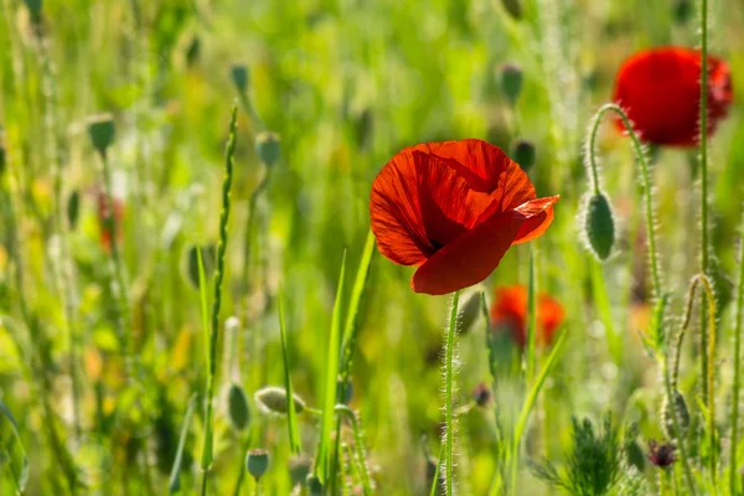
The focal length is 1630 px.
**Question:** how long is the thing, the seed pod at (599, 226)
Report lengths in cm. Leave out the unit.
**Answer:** 2.3

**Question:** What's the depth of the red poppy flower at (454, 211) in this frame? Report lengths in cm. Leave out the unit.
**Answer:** 48.0

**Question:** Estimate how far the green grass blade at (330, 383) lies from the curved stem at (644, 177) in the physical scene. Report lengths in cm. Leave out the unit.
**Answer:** 13.4

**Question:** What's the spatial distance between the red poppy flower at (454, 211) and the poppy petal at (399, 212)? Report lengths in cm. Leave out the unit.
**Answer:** 1.6

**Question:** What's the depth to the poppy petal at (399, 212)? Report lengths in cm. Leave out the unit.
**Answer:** 47.9

